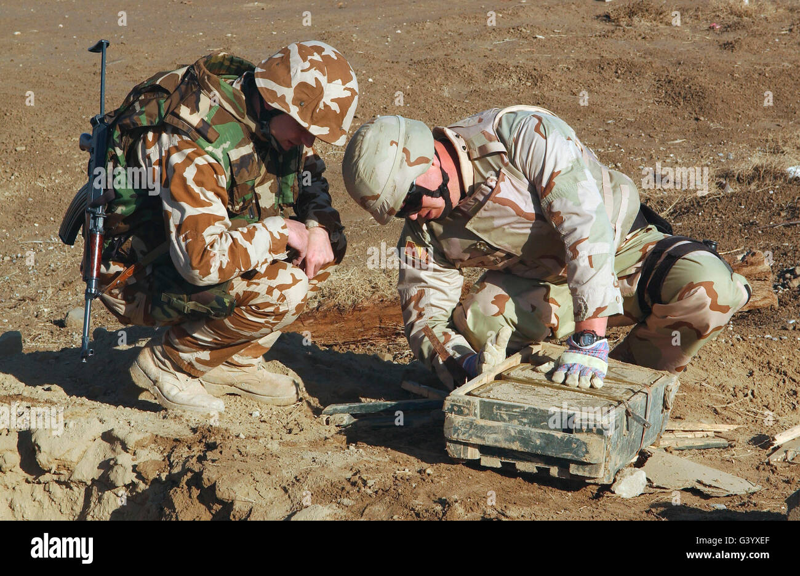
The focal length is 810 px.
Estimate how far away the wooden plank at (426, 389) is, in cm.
408.2
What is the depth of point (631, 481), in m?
3.15
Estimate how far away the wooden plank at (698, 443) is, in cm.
368.2
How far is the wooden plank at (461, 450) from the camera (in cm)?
318.0
